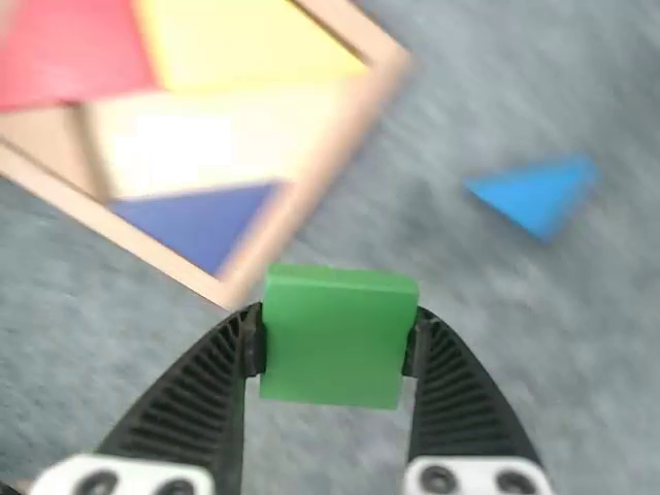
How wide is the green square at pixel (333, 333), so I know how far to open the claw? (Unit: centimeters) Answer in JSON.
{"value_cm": 3.7}

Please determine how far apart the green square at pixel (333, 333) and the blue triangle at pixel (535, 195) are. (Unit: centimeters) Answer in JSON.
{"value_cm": 10.9}

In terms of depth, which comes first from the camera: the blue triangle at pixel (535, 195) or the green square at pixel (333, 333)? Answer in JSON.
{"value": "green square"}

